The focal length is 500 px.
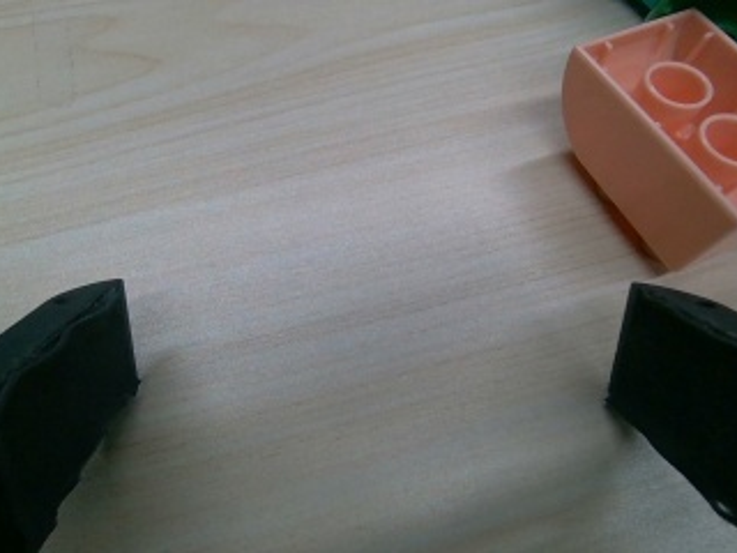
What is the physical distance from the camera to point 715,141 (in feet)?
0.343

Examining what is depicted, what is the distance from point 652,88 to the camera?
105mm

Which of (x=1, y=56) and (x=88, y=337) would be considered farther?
(x=1, y=56)

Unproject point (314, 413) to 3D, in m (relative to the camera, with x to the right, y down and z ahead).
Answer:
(-0.010, 0.026, 0.094)

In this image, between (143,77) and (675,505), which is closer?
(675,505)

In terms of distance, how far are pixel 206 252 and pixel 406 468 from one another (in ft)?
0.200

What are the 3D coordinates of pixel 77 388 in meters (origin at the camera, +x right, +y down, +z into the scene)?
(-0.041, 0.016, 0.067)

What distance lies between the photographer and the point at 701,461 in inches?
2.89

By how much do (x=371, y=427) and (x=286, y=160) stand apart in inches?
2.59

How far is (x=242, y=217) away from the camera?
0.113 m

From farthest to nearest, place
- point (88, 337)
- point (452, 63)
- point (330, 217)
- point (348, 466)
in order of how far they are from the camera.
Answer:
point (452, 63) > point (330, 217) > point (348, 466) > point (88, 337)

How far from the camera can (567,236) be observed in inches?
4.58

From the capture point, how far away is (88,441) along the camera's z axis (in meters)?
0.069

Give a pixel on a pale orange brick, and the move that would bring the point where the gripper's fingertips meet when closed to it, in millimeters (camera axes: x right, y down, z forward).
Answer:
[687,144], offset (62, -33, -12)

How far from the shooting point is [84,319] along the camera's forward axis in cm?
6.8

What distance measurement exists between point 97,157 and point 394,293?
80mm

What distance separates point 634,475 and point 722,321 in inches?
1.46

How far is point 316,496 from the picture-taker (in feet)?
0.289
